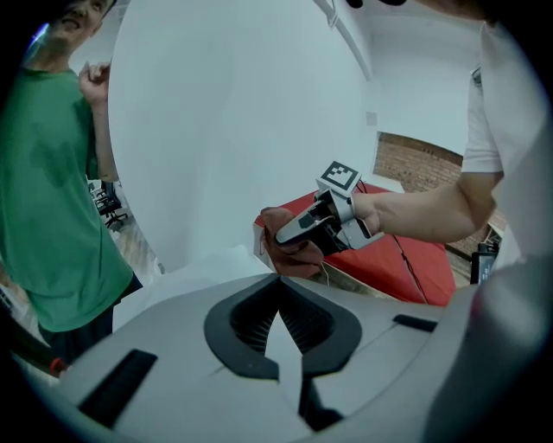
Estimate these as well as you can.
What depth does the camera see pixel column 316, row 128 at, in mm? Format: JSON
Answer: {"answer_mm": 665}
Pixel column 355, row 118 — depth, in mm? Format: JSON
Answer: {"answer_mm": 1030}
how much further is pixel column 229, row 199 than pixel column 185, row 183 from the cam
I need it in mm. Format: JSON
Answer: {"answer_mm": 129}
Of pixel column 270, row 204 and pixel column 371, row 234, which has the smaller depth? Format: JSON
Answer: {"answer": "pixel column 371, row 234"}
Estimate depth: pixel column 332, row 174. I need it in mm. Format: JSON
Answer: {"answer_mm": 210}
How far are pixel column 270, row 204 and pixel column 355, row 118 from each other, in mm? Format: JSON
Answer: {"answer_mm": 1346}
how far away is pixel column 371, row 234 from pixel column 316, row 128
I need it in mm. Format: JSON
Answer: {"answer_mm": 736}
